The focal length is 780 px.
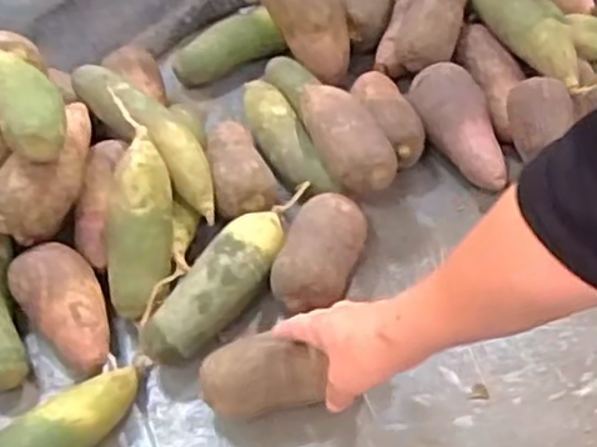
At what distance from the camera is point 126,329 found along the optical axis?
2.518ft

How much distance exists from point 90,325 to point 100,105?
0.774ft

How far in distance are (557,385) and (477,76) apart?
1.297 feet

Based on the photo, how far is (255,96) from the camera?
0.91 m

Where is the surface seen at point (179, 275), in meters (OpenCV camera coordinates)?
(-0.111, 0.050, 0.763)

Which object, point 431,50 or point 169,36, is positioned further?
point 169,36

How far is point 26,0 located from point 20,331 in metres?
0.53

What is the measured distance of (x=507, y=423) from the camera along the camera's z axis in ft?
2.25

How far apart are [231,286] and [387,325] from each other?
0.824 feet

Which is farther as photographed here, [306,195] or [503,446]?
[306,195]

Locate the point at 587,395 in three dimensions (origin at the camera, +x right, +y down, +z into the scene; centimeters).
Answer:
(27.3, 16.2, 70.3)

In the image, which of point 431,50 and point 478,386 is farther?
point 431,50

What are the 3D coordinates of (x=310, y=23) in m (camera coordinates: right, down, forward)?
(0.017, -0.232, 0.937)

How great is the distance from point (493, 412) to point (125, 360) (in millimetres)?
351

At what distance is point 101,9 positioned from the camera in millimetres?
1087

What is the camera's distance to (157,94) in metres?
0.93

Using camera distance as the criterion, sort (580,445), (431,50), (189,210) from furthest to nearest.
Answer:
(431,50) > (189,210) > (580,445)

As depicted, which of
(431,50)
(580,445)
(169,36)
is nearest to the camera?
(580,445)

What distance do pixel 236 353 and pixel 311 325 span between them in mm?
103

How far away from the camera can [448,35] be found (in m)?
0.92

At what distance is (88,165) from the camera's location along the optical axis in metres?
0.81

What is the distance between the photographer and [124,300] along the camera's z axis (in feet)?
2.45

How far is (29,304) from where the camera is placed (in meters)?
0.75
